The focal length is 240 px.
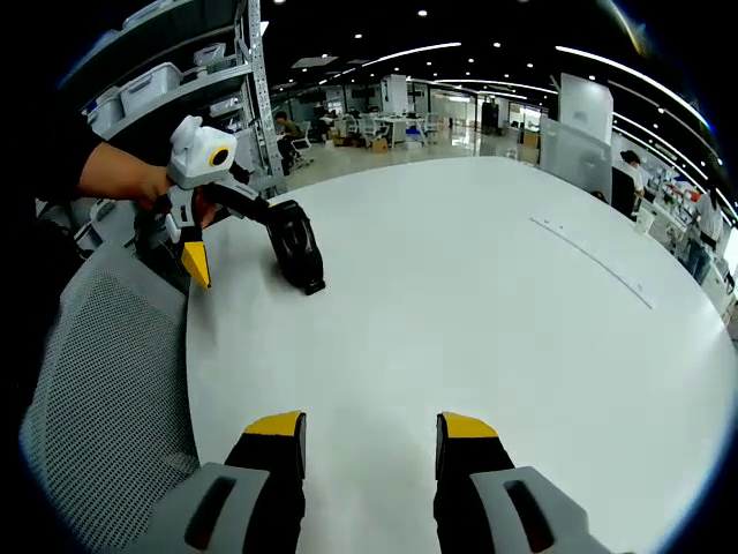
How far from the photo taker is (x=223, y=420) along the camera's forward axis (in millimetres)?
154

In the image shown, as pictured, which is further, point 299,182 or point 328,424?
point 299,182

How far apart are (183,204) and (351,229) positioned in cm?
23.3

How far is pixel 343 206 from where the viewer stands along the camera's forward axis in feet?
1.359

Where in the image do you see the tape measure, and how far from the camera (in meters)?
(295,246), 0.264 meters

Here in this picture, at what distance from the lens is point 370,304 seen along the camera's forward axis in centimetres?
23.8

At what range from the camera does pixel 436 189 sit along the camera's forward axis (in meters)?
0.449

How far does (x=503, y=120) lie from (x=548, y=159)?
525.4 centimetres

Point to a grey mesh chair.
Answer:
(104,380)

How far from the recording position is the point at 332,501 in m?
0.115

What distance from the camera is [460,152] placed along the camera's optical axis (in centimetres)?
345.0

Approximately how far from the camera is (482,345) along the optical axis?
194 mm

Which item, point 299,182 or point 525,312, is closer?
point 525,312

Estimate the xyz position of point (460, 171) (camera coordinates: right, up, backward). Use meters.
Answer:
(0.226, 0.314, -0.547)

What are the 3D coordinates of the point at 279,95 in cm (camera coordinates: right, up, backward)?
(-216.3, 455.2, -393.7)

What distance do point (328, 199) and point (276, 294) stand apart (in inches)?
10.81

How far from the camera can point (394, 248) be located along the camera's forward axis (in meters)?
0.303

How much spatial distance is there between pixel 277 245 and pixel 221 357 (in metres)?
0.144
